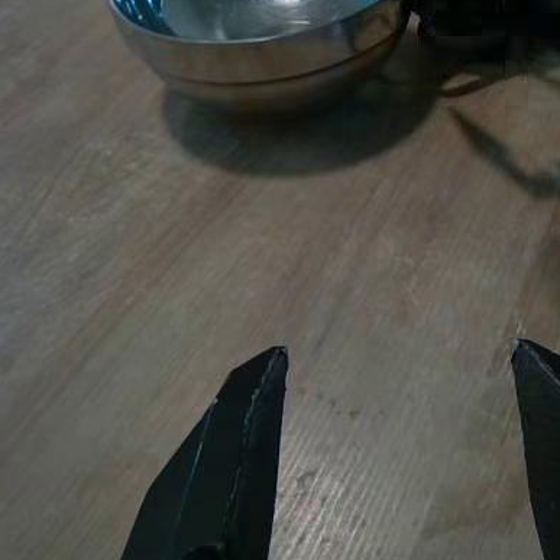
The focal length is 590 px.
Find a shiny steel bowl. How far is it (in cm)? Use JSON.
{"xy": [248, 26], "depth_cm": 34.7}
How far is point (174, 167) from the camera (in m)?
0.313
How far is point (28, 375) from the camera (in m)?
0.246
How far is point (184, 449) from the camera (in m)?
0.079
